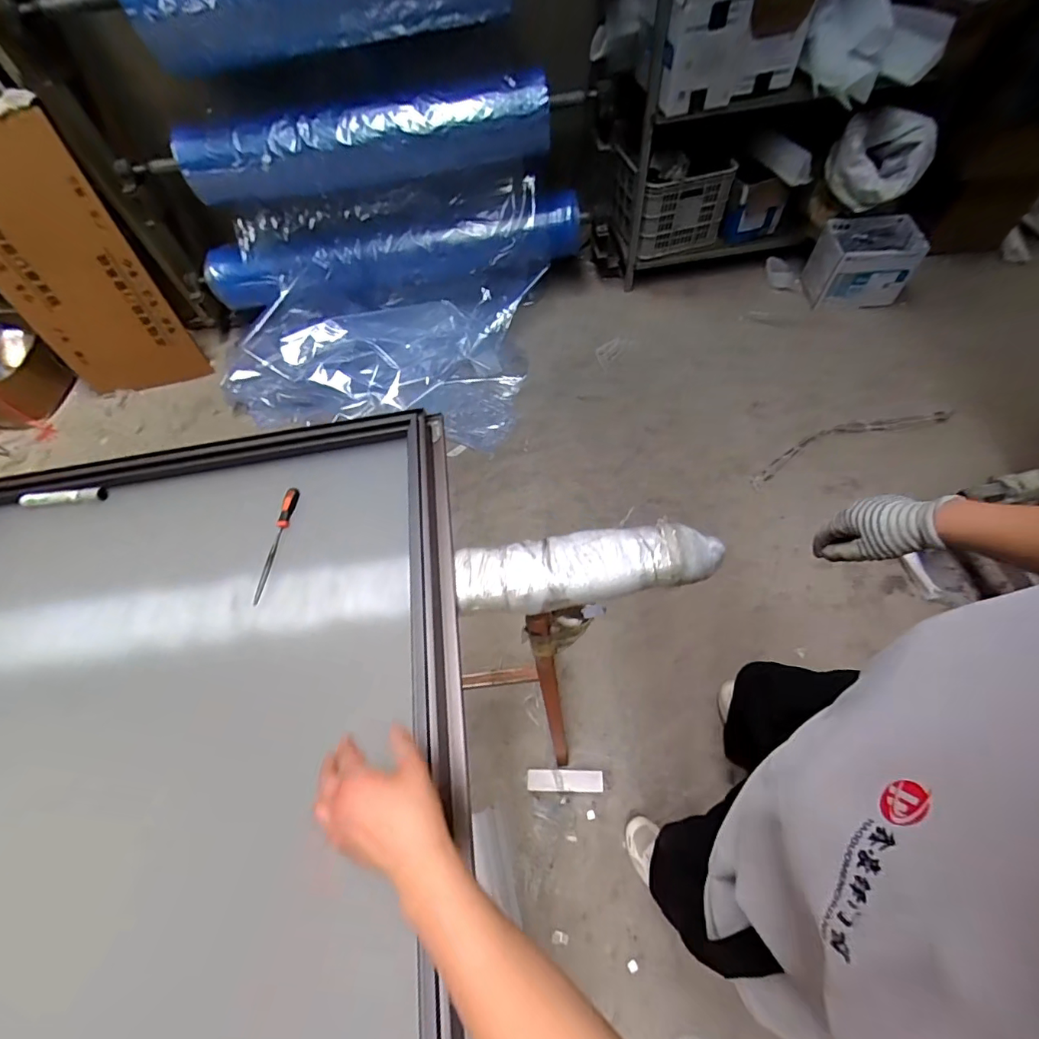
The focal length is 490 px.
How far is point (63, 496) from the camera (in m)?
0.717
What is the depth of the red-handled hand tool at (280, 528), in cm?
65.5
